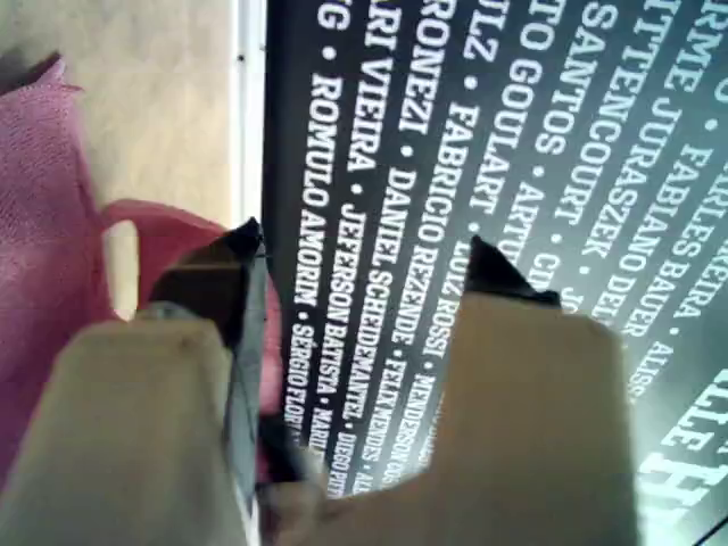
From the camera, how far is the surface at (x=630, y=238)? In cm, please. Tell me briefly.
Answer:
Roughly 63.5 cm.
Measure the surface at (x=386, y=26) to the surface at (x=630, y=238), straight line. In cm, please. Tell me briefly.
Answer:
Looks like 34.1 cm.
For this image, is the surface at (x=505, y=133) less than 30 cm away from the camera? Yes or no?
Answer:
No.
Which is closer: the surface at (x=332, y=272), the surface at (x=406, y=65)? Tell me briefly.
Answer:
The surface at (x=406, y=65), it seems.
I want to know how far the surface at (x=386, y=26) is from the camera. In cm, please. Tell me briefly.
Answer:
Roughly 52.9 cm from the viewpoint.
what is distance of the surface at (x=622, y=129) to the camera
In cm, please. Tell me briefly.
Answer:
Looks like 56.2 cm.
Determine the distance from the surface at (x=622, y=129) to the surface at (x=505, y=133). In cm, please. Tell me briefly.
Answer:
It comes to 10.8 cm.
